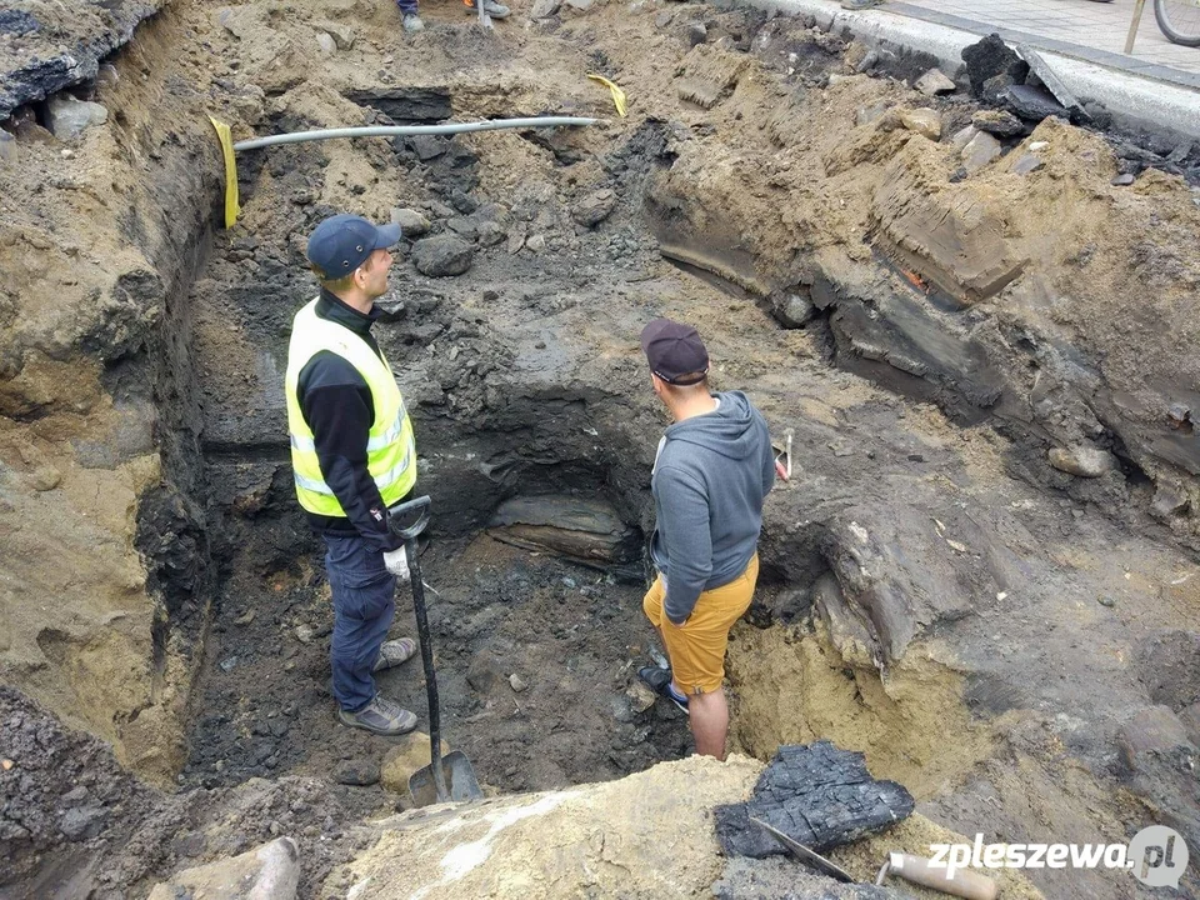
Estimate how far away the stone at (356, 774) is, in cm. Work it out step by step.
Endpoints: (334, 772), (379, 772)
Physical span ≈ 19.8 cm
Span in the image = 379 - 334 = 45 px
Focal length ≈ 810 px
Distance = focal length * physical span / span in the image = 810 * 19.8 / 45 = 356.4 cm
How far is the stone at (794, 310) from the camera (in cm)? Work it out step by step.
Endpoints: (772, 310), (816, 310)
Physical span ≈ 27.3 cm
Span in the image = 816 - 772 = 44 px
Distance = focal length * physical span / span in the image = 810 * 27.3 / 44 = 502.6 cm
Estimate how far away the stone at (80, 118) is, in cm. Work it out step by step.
Endpoints: (46, 117), (107, 117)
Physical span ≈ 30.8 cm
Span in the image = 107 - 46 = 61 px
Distance = focal length * physical span / span in the image = 810 * 30.8 / 61 = 409.0 cm
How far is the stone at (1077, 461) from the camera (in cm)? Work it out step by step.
Endpoints: (1048, 450), (1112, 469)
Physical span ≈ 29.8 cm
Span in the image = sqrt((1112 - 1048)^2 + (469 - 450)^2) = 67 px
Distance = focal length * physical span / span in the image = 810 * 29.8 / 67 = 360.3 cm
